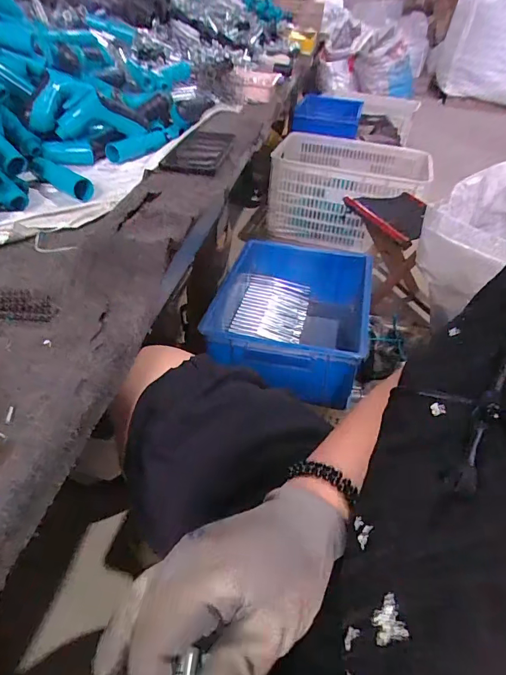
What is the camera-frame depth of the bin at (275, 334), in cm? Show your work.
Edges: (217, 289), (367, 351)
Actual size across the view: about 30.9 cm
Size in pixels = sqrt((367 - 217)^2 + (351 - 289)^2) = 162 px
Focal length: about 420 px
Distance = focal length * actual size / size in pixels = 420 * 30.9 / 162 = 80.1 cm
